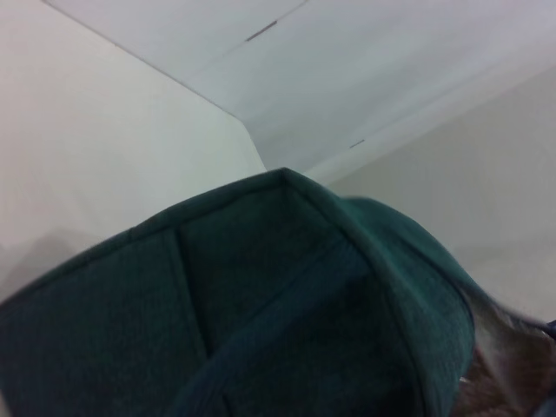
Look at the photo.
- Let me know the depth of the point at (135,205). Report lengths in centimeters. Roughly is fine. Just the number.
= 43
- Quick one: how much further out is the point at (363,182) than the point at (548,24)? Report lengths in centimeters. Roughly is fine. Just the number.
= 63
- Can you estimate how far the point at (548,142) is from the point at (115,58)? Report lengths in centimeters. Roughly is fine. Just the number.
= 148
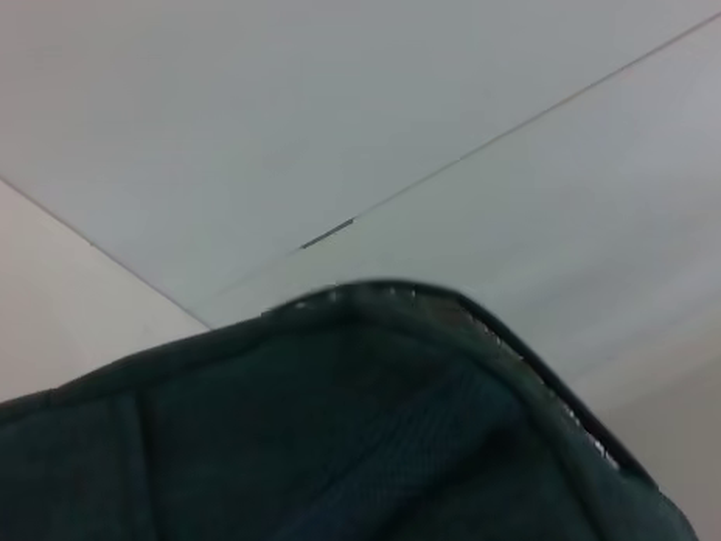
- Let me know the depth of the point at (31,317). Report lengths in centimeters. Roughly is fine. Just the number.
= 46
- Quick one: how much further out is the point at (703,420) than the point at (659,151)? Report lengths in centimeters. Roughly is fine. Just the number.
= 89
- Can you estimate how far the point at (191,170) is from the point at (325,181)? Report lengths in centimeters. Roughly is fine. Just the number.
= 11
